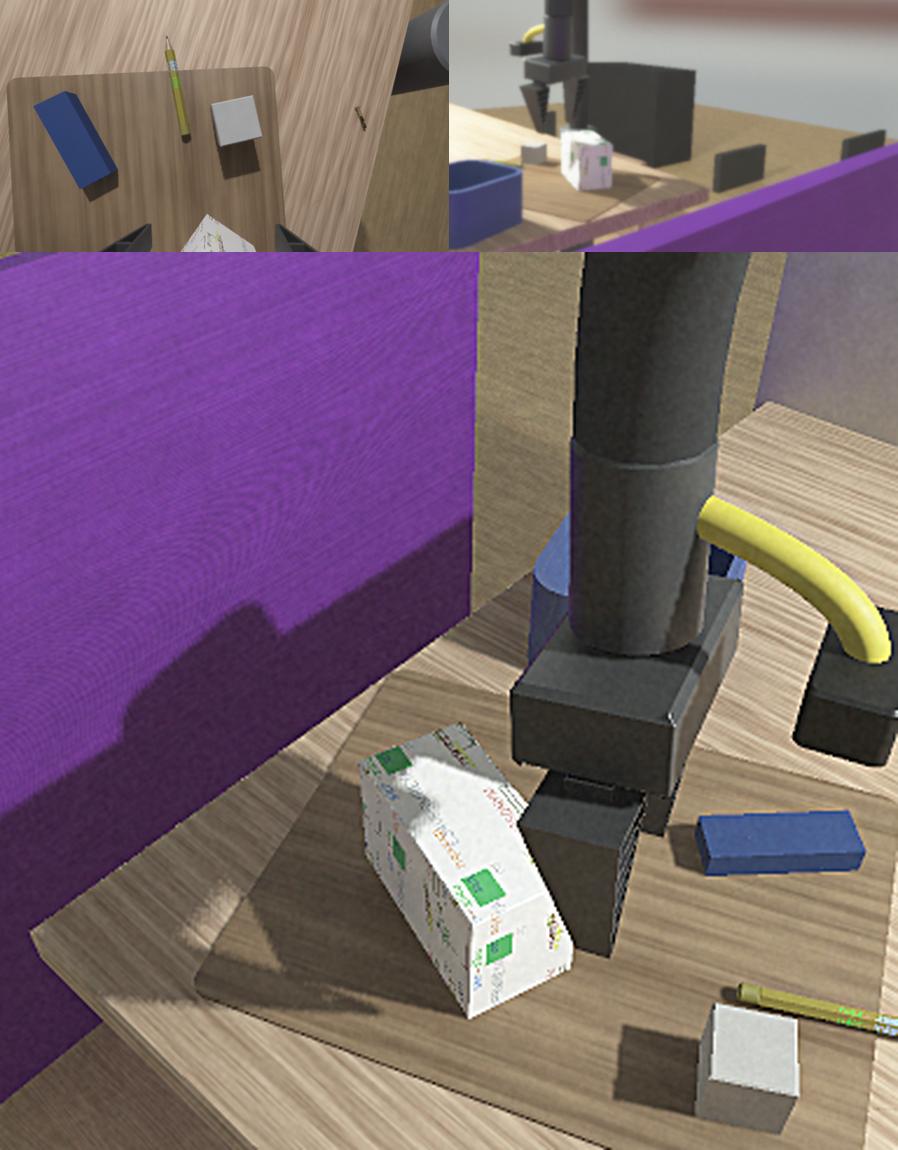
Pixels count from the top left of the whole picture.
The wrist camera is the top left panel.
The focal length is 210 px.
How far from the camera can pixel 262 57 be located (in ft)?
0.704

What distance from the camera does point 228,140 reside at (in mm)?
171

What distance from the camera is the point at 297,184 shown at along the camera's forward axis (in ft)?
0.704

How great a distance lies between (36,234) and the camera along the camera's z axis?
0.622 ft

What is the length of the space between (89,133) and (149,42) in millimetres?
102

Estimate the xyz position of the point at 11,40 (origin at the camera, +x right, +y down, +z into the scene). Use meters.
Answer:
(-0.200, -0.080, 0.194)

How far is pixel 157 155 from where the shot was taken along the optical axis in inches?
7.91

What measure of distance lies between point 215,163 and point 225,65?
10.0 cm

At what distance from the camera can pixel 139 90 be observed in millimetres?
201

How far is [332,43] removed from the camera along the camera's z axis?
22.2 centimetres

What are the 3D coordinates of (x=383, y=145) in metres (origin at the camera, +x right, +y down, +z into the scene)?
(0.711, 0.086, 0.926)

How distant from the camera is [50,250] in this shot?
0.625 ft

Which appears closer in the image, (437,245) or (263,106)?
(263,106)

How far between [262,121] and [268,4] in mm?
124

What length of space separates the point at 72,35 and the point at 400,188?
4.075 ft

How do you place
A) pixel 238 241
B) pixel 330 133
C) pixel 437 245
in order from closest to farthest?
1. pixel 238 241
2. pixel 330 133
3. pixel 437 245

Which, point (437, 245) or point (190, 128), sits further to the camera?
point (437, 245)
